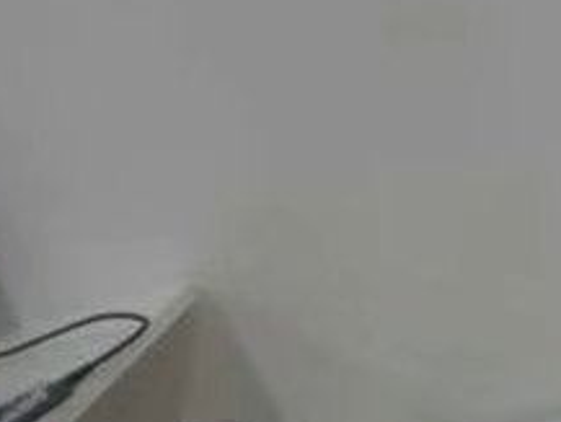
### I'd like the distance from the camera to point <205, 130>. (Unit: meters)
0.742 m

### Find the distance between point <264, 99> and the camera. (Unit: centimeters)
72.3 cm

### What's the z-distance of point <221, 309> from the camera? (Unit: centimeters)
77.3 cm

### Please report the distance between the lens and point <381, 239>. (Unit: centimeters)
72.0 cm

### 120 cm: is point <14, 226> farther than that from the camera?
no

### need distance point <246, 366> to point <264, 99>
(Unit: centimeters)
24.0 cm

